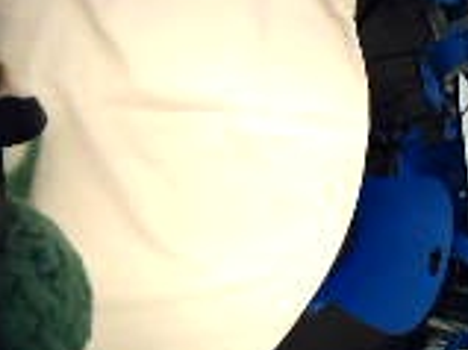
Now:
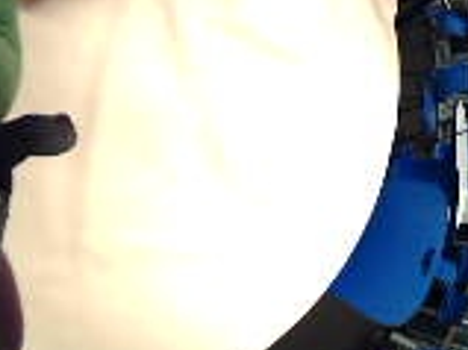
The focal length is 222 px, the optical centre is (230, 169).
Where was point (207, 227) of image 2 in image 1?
[142, 283]
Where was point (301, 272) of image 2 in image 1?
[258, 307]
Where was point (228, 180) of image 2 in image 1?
[152, 242]
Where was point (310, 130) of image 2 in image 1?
[241, 175]
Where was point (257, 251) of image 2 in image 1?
[199, 296]
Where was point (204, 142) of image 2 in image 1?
[123, 215]
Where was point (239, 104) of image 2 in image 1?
[151, 173]
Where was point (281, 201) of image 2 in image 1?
[216, 250]
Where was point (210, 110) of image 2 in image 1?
[123, 186]
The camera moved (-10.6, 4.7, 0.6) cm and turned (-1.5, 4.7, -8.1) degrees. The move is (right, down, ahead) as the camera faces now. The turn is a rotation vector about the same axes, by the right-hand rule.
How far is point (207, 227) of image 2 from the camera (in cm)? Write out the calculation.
Same point in image 1: (142, 283)
Lens distortion: too large to triangulate
Estimated depth ~ 19.9 cm
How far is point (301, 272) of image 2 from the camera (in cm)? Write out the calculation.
Same point in image 1: (258, 307)
Lens distortion: too large to triangulate
Estimated depth ~ 27.5 cm
